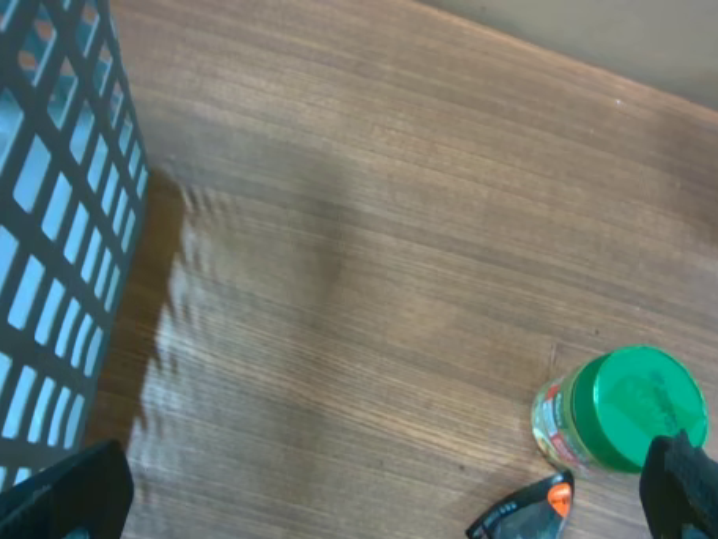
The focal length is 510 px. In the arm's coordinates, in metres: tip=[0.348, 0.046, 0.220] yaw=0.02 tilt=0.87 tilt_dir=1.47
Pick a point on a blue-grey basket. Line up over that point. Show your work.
Blue-grey basket: at (14, 170)
Spot straight below the gripper: (331, 492)
Offset right in the picture ≈ -0.118 m
Offset up in the picture ≈ 0.093 m
Picture right, in the arm's axes = (cos(yaw), sin(yaw)) = (cos(0.02), sin(0.02)) = (1.000, 0.020)
Picture up, in the arm's axes = (-sin(yaw), cos(yaw)) = (-0.020, 1.000)
Move = offset right × picture right + offset up × picture up = -0.118 × (1.000, 0.020) + 0.093 × (-0.020, 1.000) = (-0.120, 0.091) m
New position = tip + move = (0.348, 0.046) + (-0.120, 0.091) = (0.228, 0.137) m
Length of the move = √((-0.120)² + 0.091²) = 0.151 m
Lined up before the move (within 0.02 m)? 0.151 ≥ 0.02, so no
